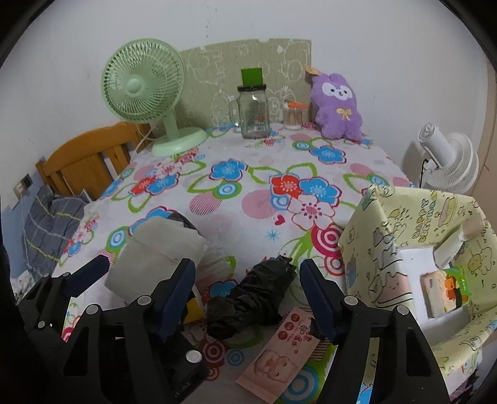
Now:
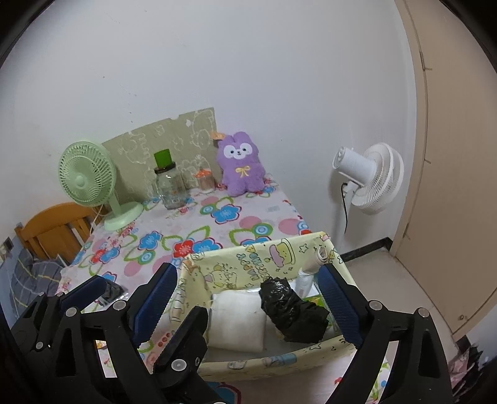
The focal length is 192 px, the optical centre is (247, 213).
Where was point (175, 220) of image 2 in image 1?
[260, 150]
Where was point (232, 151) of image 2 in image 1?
[332, 89]
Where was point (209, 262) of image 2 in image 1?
[393, 202]
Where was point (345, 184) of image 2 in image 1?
[426, 161]
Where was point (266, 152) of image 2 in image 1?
[357, 104]
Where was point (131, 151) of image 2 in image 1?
[201, 68]
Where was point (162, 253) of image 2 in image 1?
[254, 186]
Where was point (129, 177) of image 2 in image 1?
[192, 98]
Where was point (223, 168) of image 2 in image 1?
[319, 106]
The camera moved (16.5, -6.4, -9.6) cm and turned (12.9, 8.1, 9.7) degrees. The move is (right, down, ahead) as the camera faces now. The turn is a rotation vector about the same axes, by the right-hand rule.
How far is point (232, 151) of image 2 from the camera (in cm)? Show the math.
Same point in image 1: (332, 89)
Lens distortion: too large to triangulate
Depth by eye ≈ 59.4 cm
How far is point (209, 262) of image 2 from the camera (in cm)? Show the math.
Same point in image 1: (393, 202)
Lens distortion: too large to triangulate
Depth by eye ≈ 25.4 cm
